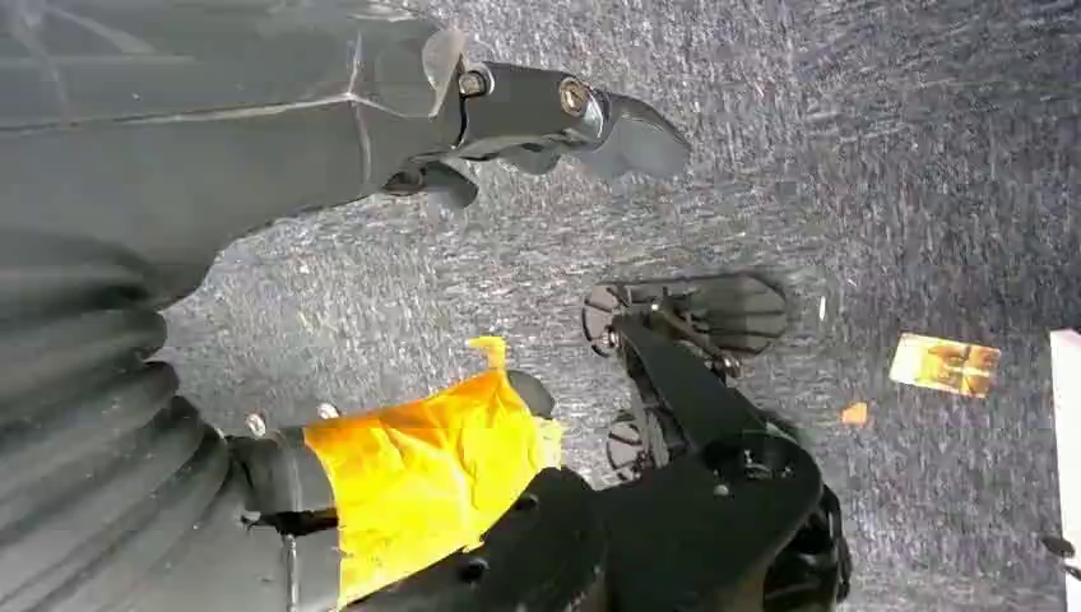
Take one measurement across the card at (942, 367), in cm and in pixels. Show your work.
Physical size ≈ 5.9 cm
Edges: (939, 389), (948, 339)
Size in the image = √((948 - 939)² + (389 - 339)²) = 51 px
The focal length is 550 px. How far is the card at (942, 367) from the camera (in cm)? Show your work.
Depth = focal length · physical size / size in the image = 550 · 5.9 / 51 = 63.6 cm
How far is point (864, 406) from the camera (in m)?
0.650
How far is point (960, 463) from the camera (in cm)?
62.9
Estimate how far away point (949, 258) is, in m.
0.572
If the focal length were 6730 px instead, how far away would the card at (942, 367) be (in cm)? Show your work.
Depth = focal length · physical size / size in the image = 6730 · 5.9 / 51 = 778.6 cm
